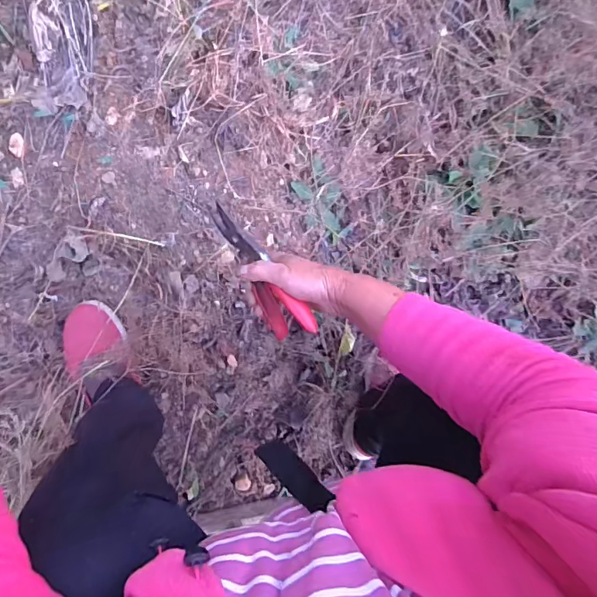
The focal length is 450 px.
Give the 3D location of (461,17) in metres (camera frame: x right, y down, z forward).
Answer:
(0.330, -0.587, 0.959)

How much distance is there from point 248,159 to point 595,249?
2.793ft

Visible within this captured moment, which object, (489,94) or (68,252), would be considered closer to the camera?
(68,252)

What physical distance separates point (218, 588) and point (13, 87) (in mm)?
790

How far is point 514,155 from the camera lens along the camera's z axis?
0.98 m

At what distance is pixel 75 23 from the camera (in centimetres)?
64.9

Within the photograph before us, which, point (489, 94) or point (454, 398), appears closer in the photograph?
point (454, 398)

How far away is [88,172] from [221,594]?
650 mm

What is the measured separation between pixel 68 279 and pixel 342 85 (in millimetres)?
610

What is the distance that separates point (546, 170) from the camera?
3.356 feet

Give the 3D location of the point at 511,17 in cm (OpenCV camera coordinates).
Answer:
(43.0, -58.6, 97.5)

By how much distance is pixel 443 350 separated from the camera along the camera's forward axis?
1.490 feet

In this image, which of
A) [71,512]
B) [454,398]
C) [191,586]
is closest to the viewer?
[191,586]

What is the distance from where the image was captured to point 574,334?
1.15m

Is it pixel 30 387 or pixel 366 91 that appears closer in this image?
pixel 30 387

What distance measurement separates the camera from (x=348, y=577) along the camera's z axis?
266 millimetres

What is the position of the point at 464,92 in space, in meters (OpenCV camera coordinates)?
(0.328, -0.424, 0.954)

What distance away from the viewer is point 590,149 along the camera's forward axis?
1.07 m

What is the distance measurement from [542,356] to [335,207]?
530 millimetres

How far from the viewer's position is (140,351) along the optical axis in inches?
28.12

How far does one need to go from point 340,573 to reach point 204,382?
557 millimetres

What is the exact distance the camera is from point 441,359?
1.492ft

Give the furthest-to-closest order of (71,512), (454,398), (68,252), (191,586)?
(68,252) → (454,398) → (71,512) → (191,586)
